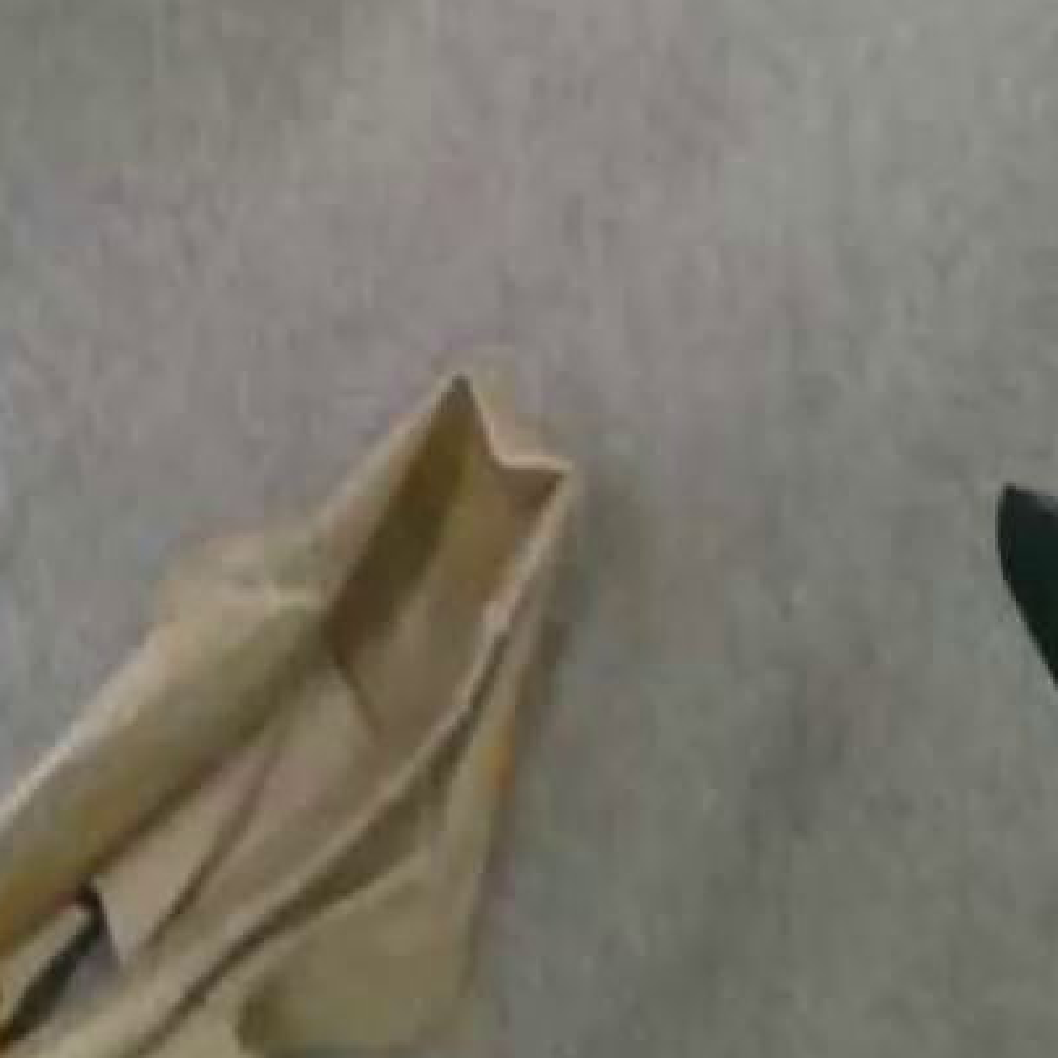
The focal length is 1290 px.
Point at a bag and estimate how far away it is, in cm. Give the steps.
Pixel: (262, 855)
Endpoints: (12, 792), (300, 1057)
Span in the image = √((300 − 12)² + (1057 − 792)²) = 391 px
Physical span ≈ 6.3 cm
Distance from the camera = focal length × physical span / span in the image = 1290 × 6.3 / 391 = 20.8 cm
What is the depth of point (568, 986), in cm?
23.3
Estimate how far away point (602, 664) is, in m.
0.24
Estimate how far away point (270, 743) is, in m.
0.21
